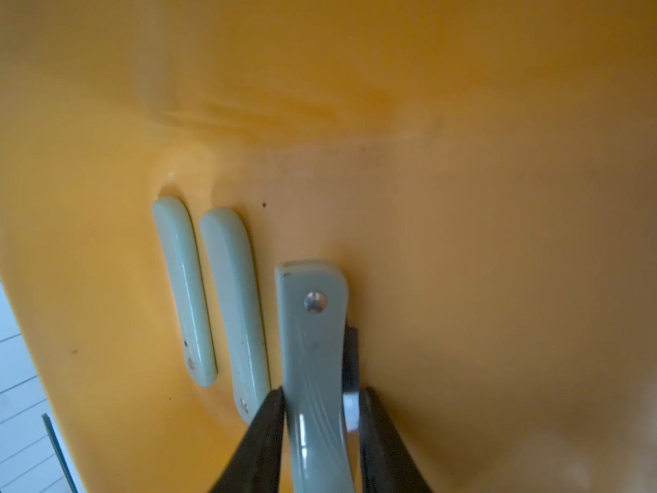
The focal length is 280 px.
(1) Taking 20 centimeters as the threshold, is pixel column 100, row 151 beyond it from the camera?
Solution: No.
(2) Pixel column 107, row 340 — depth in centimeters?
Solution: 13.7
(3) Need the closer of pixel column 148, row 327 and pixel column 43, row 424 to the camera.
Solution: pixel column 148, row 327
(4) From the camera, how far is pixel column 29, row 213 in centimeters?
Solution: 10.8
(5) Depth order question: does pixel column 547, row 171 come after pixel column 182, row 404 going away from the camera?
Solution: No.
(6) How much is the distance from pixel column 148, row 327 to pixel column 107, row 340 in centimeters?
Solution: 1.8
